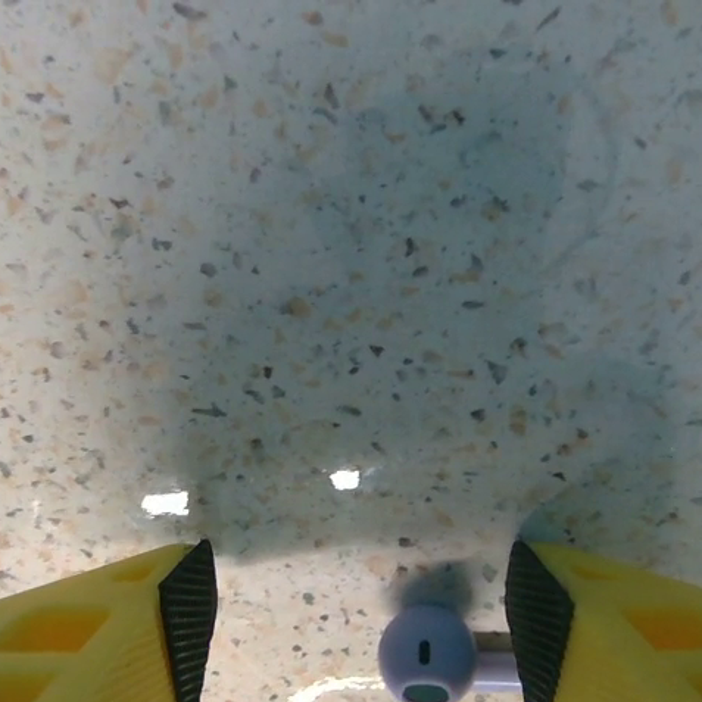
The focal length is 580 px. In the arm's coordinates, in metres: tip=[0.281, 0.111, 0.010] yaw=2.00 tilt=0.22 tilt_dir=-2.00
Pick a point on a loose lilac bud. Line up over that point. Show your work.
Loose lilac bud: at (426, 657)
Going straight down, the gripper lands at: (361, 561)
Offset right in the image: about 0.012 m
Offset up in the image: about -0.010 m
Image right, in the arm's axes = (cos(yaw), sin(yaw)) = (cos(2.00), sin(2.00)) = (-0.416, 0.909)
Image up, in the arm's axes = (-sin(yaw), cos(yaw)) = (-0.909, -0.416)
Move = offset right * image right + offset up * image up = 0.012 * (-0.416, 0.909) + (-0.010) * (-0.909, -0.416) = (0.004, 0.015) m
New position = tip + move = (0.281, 0.111) + (0.004, 0.015) = (0.285, 0.126) m
Distance to move = sqrt(0.004^2 + 0.015^2) = 0.016 m
Lined up before moving (within 0.02 m)? 0.016 < 0.02, so yes
